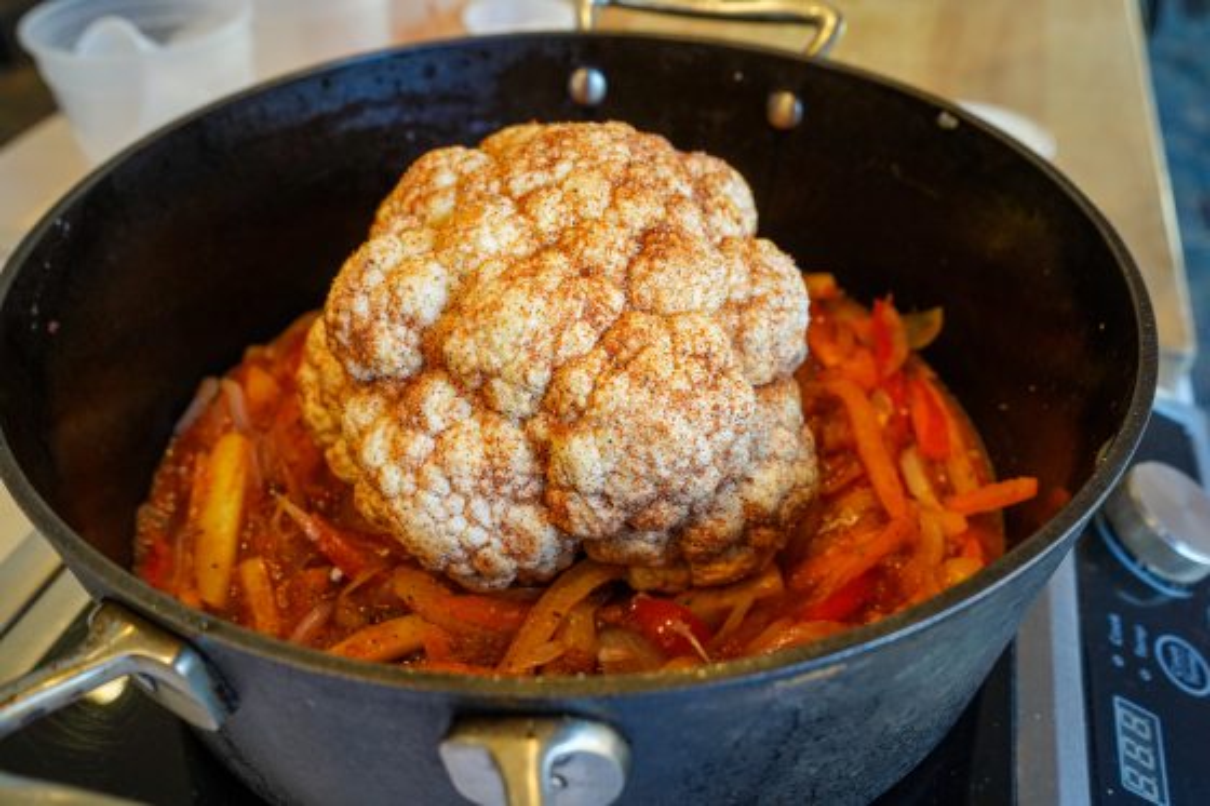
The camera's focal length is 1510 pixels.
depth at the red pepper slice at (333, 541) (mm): 432
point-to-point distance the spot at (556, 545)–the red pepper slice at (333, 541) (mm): 72
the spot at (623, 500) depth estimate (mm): 385
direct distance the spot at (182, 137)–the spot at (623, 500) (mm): 192
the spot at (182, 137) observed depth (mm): 469
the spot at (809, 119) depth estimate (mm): 510
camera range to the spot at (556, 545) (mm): 400
